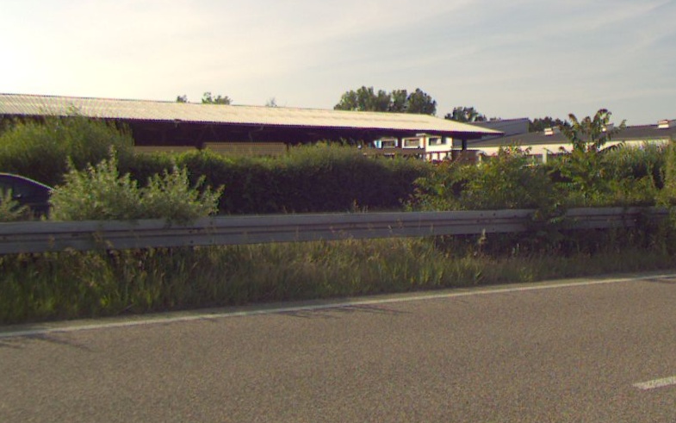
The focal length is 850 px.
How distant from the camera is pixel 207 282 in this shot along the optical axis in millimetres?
8834

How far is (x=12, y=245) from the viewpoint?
8.47 m

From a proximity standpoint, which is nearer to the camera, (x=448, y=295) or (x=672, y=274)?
(x=448, y=295)

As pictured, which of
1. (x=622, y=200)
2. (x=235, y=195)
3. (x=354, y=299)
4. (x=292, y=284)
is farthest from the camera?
(x=235, y=195)

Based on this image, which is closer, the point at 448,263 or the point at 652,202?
the point at 448,263

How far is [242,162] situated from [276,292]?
942 inches

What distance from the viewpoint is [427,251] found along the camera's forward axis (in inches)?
426

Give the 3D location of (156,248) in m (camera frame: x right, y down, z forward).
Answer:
(-1.99, 0.38, 9.66)

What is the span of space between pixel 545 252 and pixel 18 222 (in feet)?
21.9

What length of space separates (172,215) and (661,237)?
284 inches

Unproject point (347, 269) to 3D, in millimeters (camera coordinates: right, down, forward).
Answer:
(122, 629, 9749)

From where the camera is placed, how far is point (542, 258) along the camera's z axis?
11.0 m

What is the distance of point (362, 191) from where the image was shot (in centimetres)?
3524

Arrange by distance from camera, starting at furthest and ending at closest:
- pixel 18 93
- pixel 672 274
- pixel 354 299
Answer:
pixel 18 93
pixel 672 274
pixel 354 299

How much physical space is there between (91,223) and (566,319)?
4946mm

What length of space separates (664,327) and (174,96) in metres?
71.8

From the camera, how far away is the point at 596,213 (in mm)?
12594

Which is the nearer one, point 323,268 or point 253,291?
point 253,291

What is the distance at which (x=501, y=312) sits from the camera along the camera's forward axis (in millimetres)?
7865

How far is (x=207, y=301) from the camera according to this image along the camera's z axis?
332 inches

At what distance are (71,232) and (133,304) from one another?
137 cm

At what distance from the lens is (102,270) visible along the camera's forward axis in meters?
8.51

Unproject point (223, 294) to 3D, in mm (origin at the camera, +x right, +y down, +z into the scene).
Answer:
(-1128, 781, 8697)
